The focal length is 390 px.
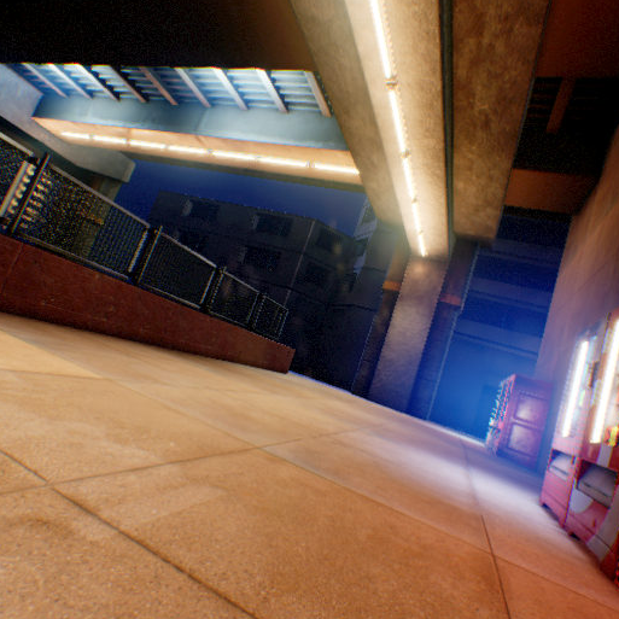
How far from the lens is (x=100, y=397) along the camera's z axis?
8.62 ft

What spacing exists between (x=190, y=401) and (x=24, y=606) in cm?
270

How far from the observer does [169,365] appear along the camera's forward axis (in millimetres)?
5510

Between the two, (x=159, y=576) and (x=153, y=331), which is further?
(x=153, y=331)

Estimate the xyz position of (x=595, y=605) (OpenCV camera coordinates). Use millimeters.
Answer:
(1383, 1426, 1833)

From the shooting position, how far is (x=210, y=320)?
9.15 meters

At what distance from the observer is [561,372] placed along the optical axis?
8.44 metres

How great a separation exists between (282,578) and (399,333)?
14.4m

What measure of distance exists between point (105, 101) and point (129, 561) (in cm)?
2157

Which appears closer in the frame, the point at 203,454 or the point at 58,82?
the point at 203,454

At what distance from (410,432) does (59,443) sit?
686 cm

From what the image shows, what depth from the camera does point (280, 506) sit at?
1790 mm

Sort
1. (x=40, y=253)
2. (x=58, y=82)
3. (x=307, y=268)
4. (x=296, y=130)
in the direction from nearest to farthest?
(x=40, y=253) < (x=296, y=130) < (x=58, y=82) < (x=307, y=268)

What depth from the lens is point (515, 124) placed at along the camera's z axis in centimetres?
802

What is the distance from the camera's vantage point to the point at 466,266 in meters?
15.2

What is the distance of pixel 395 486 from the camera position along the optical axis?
2843 millimetres

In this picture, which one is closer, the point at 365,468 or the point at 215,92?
the point at 365,468

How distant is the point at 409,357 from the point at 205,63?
11784mm

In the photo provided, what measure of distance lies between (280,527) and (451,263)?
15.3 metres

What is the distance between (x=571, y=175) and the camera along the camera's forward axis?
10.2 metres

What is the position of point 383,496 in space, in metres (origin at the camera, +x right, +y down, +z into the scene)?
(0.48, 1.20, 2.49)

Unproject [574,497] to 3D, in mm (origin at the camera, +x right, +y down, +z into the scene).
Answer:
(2267, 1602, 3227)

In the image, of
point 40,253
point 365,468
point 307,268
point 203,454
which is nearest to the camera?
point 203,454
